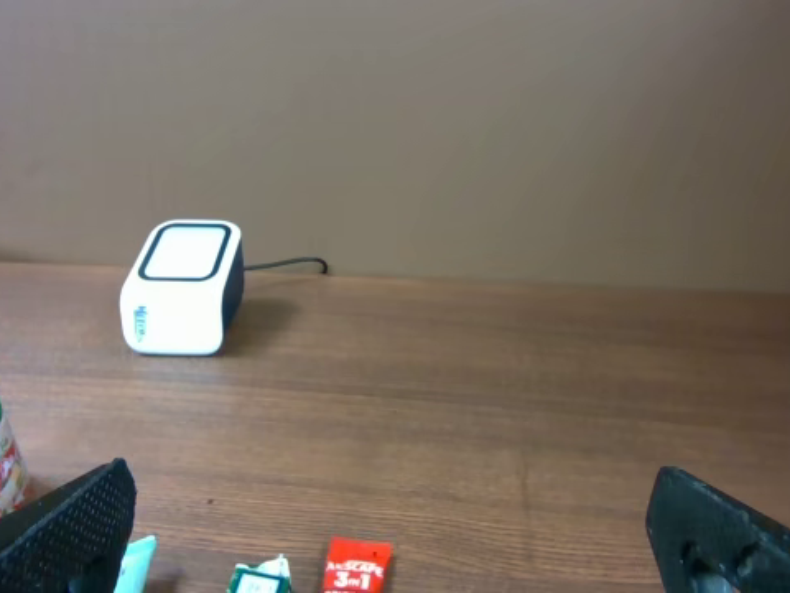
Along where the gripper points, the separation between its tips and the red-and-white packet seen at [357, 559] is 12.4 cm.
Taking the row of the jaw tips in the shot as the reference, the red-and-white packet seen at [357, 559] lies below it.
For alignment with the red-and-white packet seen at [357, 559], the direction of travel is left.
